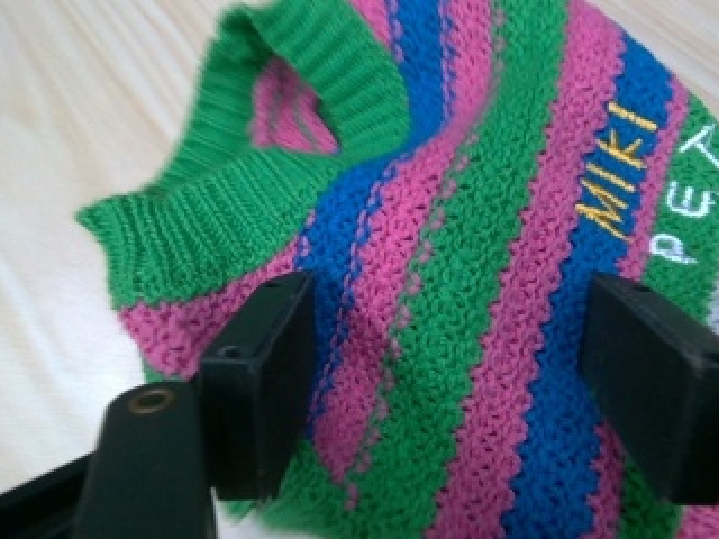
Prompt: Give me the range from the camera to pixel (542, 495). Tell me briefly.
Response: 3.3 inches from the camera.

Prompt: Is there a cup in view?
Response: No, there isn't.

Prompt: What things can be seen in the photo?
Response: A striped knit garment with stitched lettering lies on a pale wood surface, with black gripper fingers in front of it.

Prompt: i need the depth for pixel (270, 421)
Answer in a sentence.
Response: I'd estimate 2.7 inches.

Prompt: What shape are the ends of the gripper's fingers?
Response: Blocky, with rounded corners

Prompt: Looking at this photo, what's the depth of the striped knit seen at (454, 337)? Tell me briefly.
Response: 3.6 inches or so.

